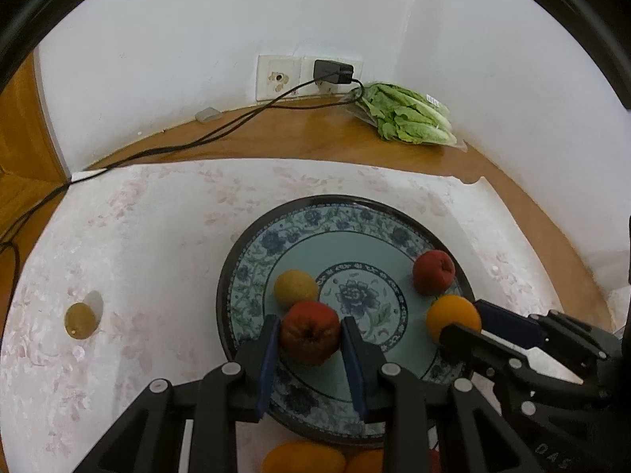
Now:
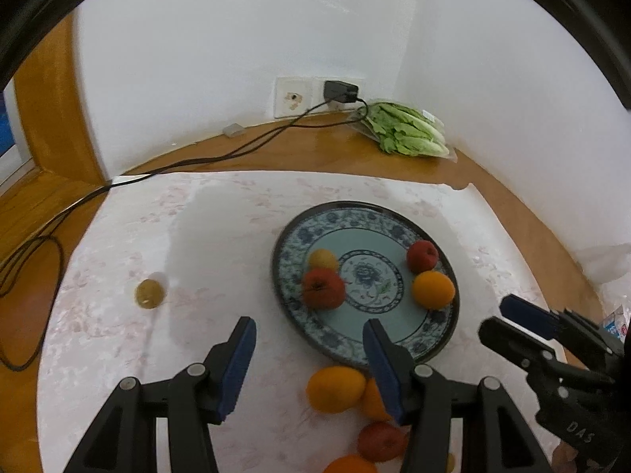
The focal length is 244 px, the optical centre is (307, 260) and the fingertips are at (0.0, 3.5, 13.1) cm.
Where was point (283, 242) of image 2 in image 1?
[241, 252]
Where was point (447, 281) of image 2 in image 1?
[470, 308]
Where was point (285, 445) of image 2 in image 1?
out of view
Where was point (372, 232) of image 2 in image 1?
[367, 236]
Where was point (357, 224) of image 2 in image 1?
[346, 226]
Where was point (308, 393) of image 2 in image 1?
out of view
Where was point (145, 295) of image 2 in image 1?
[73, 324]
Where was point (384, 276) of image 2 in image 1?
[382, 299]
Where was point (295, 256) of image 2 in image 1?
[256, 274]
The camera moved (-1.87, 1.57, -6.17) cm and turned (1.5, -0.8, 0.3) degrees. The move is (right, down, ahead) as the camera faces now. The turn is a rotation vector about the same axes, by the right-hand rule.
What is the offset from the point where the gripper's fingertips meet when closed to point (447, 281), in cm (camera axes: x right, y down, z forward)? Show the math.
Match in image 1: (470, 308)
Lens distortion: too large to triangulate
Depth ≈ 18.3 cm
Right of the camera ≈ 11.9 cm
Down from the camera ≈ 1.8 cm
Offset = (right, down, depth) − fingertips = (11.9, 1.8, 18.3) − (0.0, 3.5, 13.1) = (11.9, -1.7, 5.2) cm
Between the fingers? no
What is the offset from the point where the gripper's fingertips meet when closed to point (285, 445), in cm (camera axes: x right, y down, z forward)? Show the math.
Match in image 1: out of view, so can't triangulate
Depth ≈ 12.6 cm
Right of the camera ≈ -1.4 cm
Down from the camera ≈ 12.2 cm
Offset = (right, down, depth) − fingertips = (-1.4, 12.2, 12.6) − (0.0, 3.5, 13.1) = (-1.4, 8.7, -0.5) cm
Between the fingers? no
